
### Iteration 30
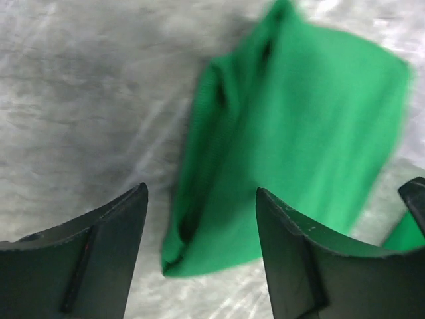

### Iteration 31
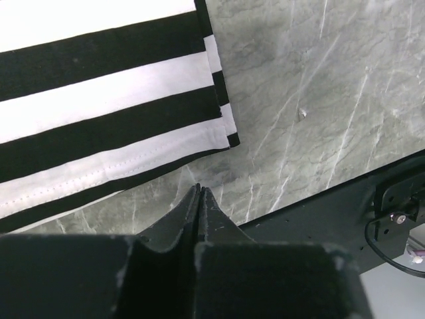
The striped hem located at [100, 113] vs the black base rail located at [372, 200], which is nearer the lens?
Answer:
the striped hem
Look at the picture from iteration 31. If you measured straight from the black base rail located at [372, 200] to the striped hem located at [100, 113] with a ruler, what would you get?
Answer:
about 9.5 inches
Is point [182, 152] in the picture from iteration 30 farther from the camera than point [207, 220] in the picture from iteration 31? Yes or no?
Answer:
yes
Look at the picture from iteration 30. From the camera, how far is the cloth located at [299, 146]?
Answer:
about 6.2 inches
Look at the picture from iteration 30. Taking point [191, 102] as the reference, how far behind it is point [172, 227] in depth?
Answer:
about 1.1 inches
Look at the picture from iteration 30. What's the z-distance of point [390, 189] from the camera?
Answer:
about 15.1 inches
